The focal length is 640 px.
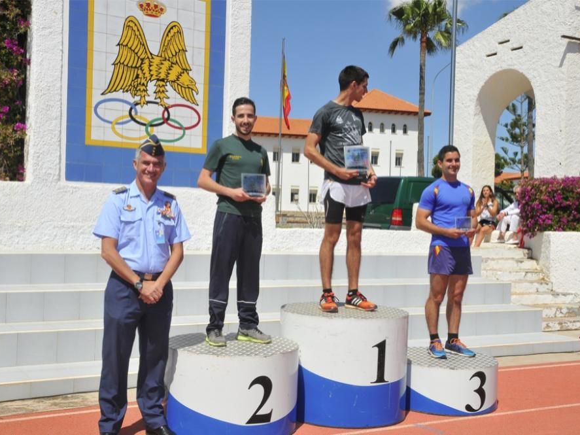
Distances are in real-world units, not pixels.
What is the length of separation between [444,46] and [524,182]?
95.7 ft

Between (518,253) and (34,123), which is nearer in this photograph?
(34,123)

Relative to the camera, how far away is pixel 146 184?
445 centimetres

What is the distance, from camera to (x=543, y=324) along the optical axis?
9.64 m

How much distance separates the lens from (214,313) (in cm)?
487

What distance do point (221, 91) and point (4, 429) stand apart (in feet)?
18.4

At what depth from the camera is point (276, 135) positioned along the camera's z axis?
67.5m

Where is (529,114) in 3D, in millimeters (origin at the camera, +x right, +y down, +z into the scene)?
(15288, -6559, 41228)

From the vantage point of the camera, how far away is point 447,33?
3881 cm

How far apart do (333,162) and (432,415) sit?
7.66ft

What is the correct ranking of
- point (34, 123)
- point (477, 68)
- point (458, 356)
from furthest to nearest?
point (477, 68), point (34, 123), point (458, 356)

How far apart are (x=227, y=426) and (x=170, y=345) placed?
0.75 meters

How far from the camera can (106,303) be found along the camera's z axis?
436 centimetres

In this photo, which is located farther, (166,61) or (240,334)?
(166,61)

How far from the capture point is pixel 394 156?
71.6 m

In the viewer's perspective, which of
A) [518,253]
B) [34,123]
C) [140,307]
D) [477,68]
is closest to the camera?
[140,307]

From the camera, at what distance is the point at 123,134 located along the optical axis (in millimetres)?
8509

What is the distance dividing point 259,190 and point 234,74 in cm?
474

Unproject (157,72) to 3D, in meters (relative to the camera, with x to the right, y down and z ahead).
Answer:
(-1.78, -1.96, 8.67)

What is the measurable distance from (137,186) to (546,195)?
8569 millimetres

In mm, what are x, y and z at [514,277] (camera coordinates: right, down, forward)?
(3753, 996, 10799)

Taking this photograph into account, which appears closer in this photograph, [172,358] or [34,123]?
[172,358]

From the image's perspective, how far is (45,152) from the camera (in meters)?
8.10
